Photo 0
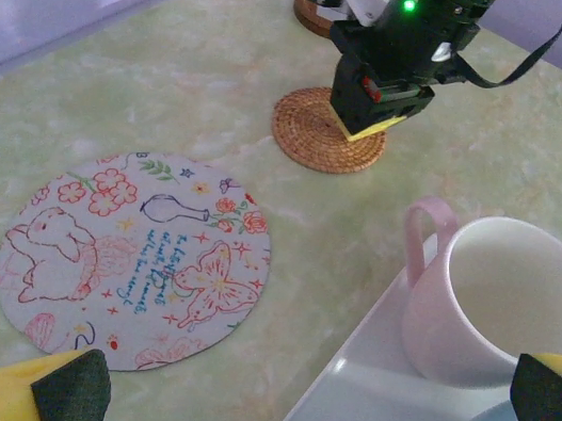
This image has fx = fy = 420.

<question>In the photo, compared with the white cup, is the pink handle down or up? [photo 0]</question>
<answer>up</answer>
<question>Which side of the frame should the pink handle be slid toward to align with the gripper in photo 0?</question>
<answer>left</answer>
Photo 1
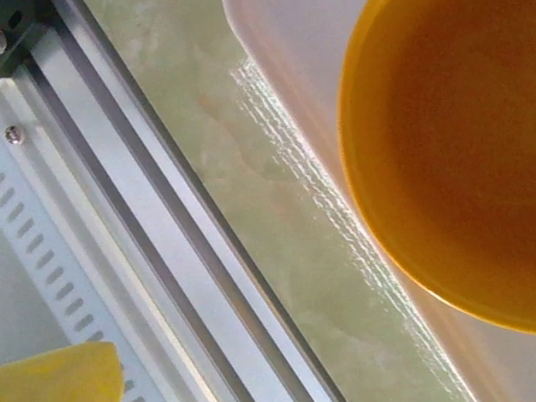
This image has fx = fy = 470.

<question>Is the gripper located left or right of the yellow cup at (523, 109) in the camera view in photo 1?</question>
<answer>left</answer>
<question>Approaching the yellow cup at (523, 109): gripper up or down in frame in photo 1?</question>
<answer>up</answer>
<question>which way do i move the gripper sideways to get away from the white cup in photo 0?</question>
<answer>left</answer>
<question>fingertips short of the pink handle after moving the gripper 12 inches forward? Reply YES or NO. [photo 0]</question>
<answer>NO</answer>
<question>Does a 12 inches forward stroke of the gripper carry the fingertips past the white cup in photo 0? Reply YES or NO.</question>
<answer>YES</answer>
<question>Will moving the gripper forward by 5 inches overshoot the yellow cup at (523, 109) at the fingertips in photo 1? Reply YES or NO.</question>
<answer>YES</answer>
